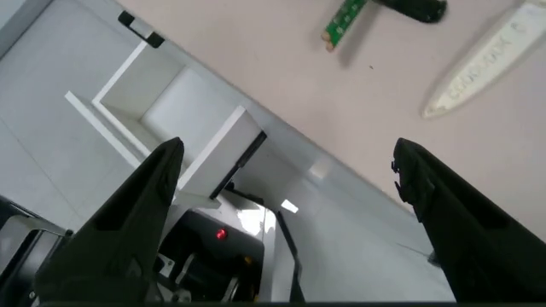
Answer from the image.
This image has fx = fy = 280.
delta depth point x=389, y=294 vs the knife @ x=482, y=66?
Answer: About 0.667 m.
delta depth point x=30, y=64 vs point x=468, y=137?
Answer: About 1.275 m.
delta depth point x=382, y=248 vs point x=422, y=65?
Answer: About 0.667 m.
